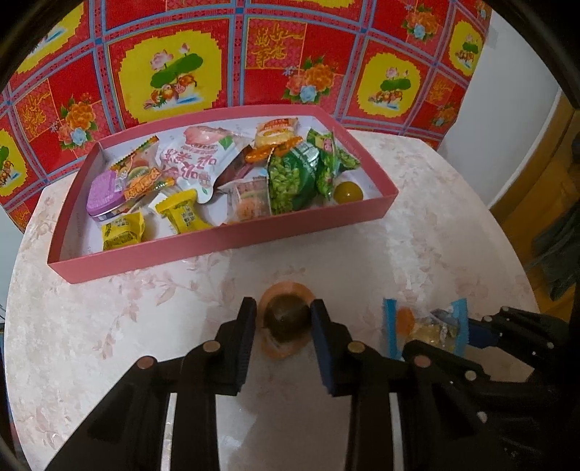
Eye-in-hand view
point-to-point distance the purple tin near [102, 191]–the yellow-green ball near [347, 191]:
21.4 cm
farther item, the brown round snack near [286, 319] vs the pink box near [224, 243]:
the pink box
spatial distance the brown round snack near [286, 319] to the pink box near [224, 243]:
6.2 cm
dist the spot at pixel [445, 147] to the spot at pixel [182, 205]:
54.2 cm
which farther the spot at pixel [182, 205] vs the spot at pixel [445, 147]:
the spot at pixel [445, 147]
